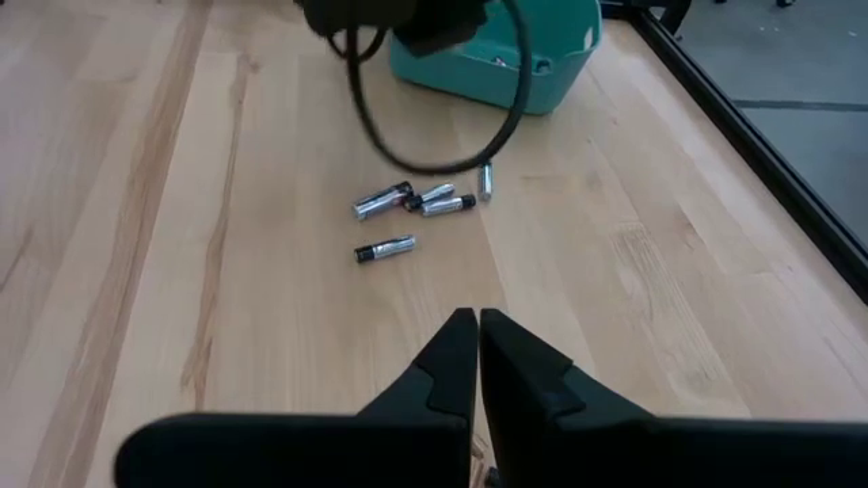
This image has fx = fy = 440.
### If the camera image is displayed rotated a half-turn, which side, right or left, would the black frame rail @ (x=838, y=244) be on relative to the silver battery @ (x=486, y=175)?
left

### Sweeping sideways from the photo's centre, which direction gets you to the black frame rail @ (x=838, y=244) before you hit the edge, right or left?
right

